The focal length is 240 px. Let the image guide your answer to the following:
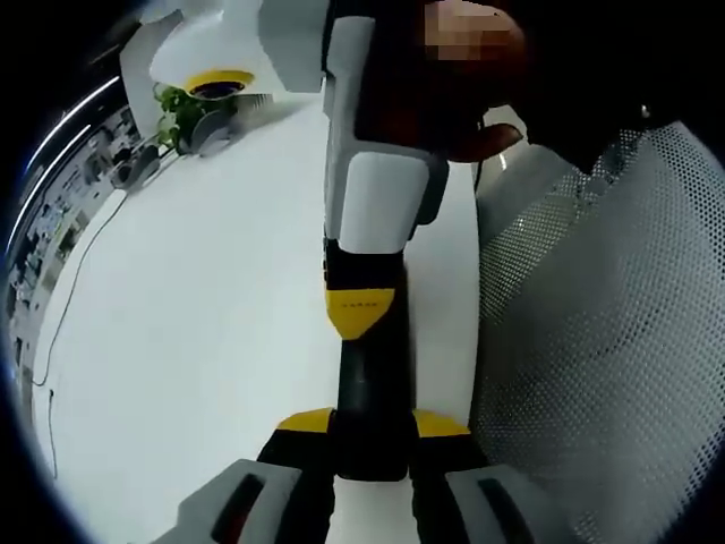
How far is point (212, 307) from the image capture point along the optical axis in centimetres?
16.0

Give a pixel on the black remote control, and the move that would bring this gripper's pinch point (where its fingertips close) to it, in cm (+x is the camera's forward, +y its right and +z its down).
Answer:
(372, 397), offset (-1.7, 0.2, 0.1)

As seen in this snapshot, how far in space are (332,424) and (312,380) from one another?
0.157 ft

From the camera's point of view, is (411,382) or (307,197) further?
(307,197)

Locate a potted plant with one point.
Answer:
(181, 108)

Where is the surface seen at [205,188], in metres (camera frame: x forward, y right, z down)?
(0.261, -0.245, -0.147)

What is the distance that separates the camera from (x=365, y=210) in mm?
55

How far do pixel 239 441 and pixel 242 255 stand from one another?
0.15 meters

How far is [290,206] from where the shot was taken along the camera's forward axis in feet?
0.71

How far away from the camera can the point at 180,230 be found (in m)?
0.21

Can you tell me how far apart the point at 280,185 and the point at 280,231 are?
0.08m

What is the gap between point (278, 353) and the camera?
0.466 feet

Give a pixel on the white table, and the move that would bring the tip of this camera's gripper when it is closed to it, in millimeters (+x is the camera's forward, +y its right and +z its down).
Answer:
(193, 329), offset (25, -142, -19)

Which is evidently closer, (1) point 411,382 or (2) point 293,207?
(1) point 411,382

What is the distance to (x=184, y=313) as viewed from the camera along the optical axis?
6.18 inches

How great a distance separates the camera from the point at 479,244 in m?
0.20

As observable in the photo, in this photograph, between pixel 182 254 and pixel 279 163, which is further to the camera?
pixel 279 163

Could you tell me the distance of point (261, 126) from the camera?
390 millimetres

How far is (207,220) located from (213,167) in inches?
6.78

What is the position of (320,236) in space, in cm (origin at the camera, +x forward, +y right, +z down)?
(19.4, -4.5, -4.5)
